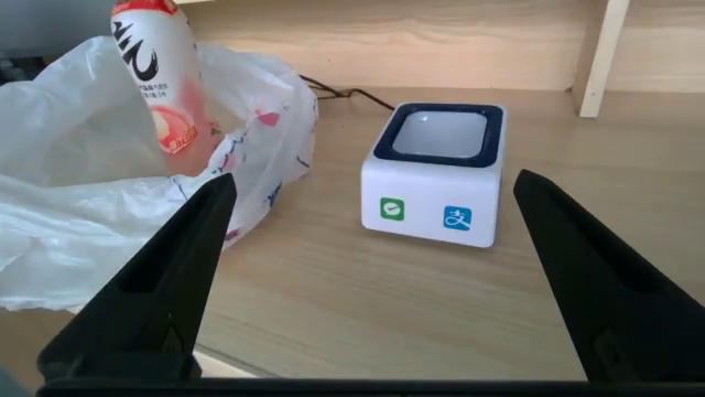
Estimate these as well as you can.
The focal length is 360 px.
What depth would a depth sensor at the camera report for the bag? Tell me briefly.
I'd say 24 cm.
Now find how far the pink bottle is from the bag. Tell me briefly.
Roughly 16 cm in a straight line.
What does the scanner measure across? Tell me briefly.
roughly 9 cm
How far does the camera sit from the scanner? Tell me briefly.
Somewhere near 24 cm.
